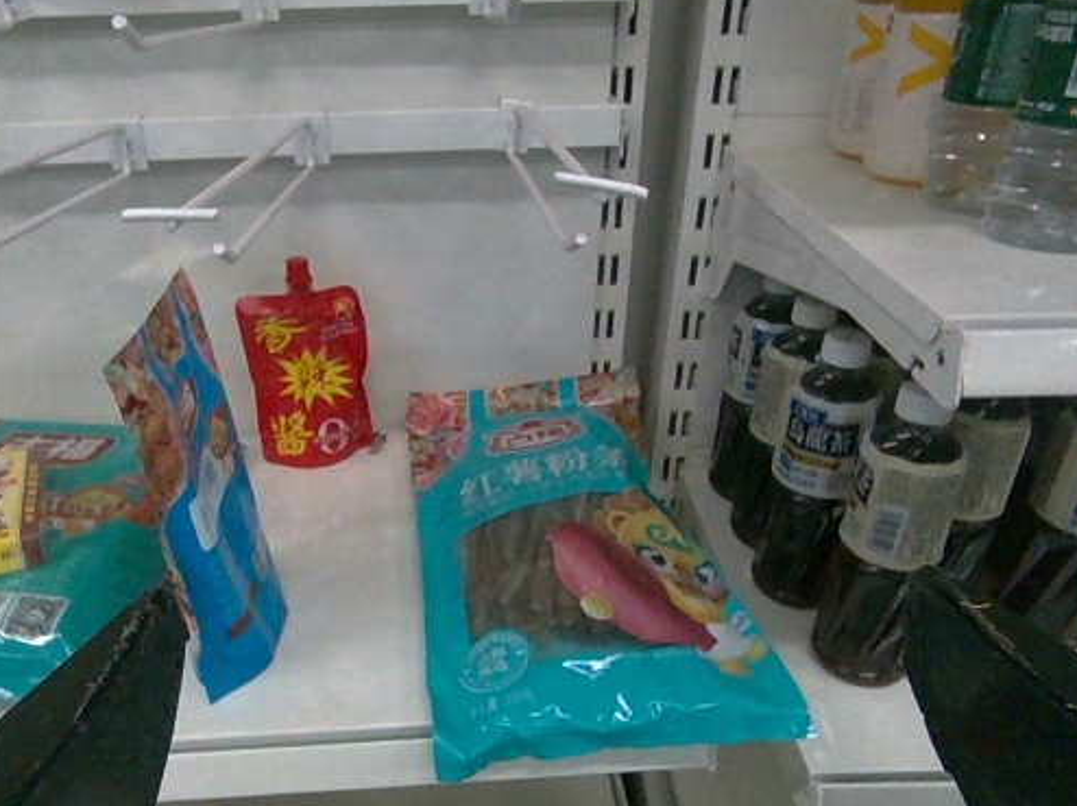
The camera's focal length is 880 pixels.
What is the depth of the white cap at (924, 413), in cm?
49.1
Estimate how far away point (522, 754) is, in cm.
47.1
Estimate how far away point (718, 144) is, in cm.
68.7
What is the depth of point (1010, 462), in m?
0.56
